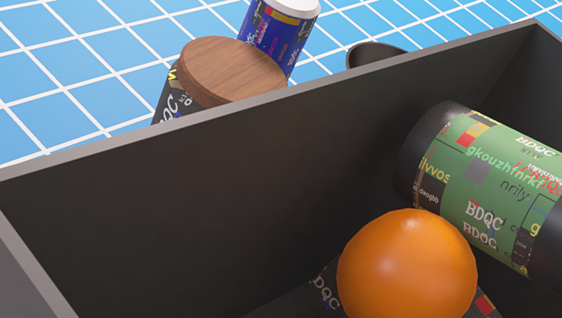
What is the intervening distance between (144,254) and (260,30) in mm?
285

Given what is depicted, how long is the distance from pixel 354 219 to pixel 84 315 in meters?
0.236

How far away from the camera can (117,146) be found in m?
0.297

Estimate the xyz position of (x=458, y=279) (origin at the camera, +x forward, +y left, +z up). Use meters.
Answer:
(0.403, -0.090, -0.061)

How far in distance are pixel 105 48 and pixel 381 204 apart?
0.294 m

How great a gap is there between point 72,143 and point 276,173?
0.250m

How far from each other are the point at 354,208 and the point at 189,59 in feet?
0.513

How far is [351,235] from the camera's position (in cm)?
58.2

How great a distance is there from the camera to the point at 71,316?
0.237 metres

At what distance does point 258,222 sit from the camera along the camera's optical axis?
44.2cm

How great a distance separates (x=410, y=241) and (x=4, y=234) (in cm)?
21.7

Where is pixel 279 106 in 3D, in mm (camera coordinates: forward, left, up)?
(363, 1, 24)

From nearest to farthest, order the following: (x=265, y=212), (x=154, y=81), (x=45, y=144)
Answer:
(x=265, y=212) → (x=45, y=144) → (x=154, y=81)

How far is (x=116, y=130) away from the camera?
25.04 inches

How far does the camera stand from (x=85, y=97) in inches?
25.62

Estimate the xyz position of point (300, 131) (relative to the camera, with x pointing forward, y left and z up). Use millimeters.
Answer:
(397, -10, 14)

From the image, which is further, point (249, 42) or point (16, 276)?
point (249, 42)

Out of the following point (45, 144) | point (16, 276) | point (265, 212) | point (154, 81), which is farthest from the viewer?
point (154, 81)

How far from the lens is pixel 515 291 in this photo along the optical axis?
0.591 m

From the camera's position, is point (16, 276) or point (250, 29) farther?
point (250, 29)

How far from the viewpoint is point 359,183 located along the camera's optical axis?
51.3 centimetres

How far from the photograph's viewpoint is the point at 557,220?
391 mm
